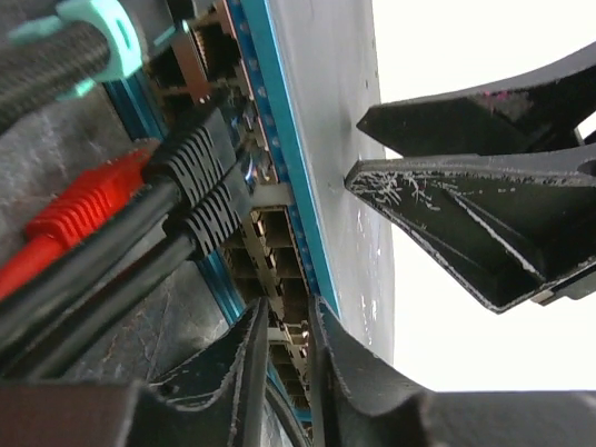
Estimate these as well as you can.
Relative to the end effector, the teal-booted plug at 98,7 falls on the left.
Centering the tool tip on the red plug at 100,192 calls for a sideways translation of 1.4 in left.
